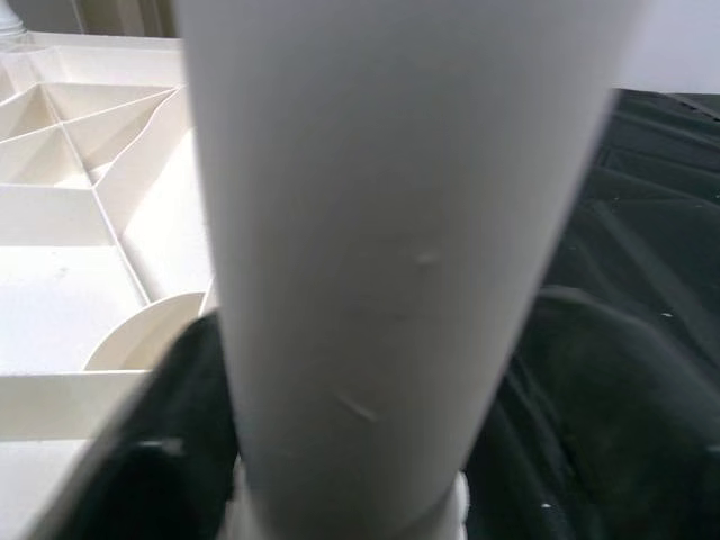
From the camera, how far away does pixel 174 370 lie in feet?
0.21

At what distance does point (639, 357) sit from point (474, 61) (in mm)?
48

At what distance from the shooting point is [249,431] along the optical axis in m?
0.06

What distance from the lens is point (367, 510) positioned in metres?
0.06

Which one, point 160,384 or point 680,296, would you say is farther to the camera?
point 680,296

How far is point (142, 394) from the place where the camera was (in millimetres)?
61

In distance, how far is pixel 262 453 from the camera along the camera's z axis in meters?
0.06

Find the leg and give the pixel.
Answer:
[394, 226]

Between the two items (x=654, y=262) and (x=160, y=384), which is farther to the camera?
(x=654, y=262)

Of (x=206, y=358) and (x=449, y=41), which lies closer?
(x=449, y=41)

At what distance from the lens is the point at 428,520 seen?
0.07 metres

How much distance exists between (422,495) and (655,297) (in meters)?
0.23

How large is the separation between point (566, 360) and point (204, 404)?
5.3 cm

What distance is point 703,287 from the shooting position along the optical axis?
0.25 m

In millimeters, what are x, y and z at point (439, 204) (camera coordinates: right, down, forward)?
(9, -7, 51)

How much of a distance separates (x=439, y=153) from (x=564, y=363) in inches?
1.59

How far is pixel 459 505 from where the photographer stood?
70 mm

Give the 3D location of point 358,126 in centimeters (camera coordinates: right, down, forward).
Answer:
(0.0, -1.4, 4.6)
